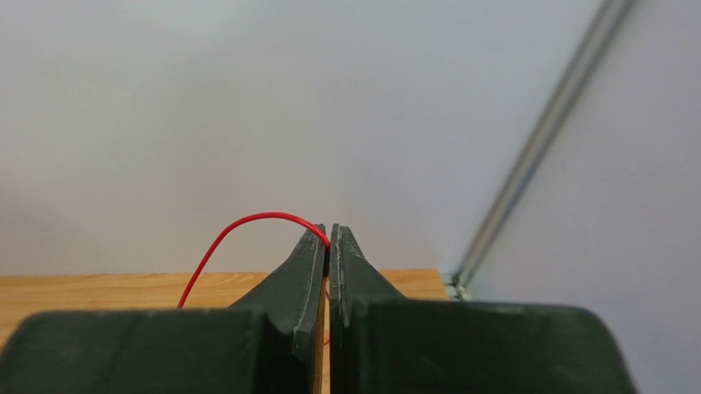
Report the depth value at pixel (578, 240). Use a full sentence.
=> Pixel (578, 240) lies at roughly 58.3 cm from the camera.
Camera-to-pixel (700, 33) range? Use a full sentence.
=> The distance from the camera to pixel (700, 33) is 43.1 cm.
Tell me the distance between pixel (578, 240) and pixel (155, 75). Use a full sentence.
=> The direct distance between pixel (578, 240) and pixel (155, 75) works out to 59.3 cm.
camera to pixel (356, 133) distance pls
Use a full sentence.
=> The distance between the lens and pixel (356, 133) is 59.0 cm.
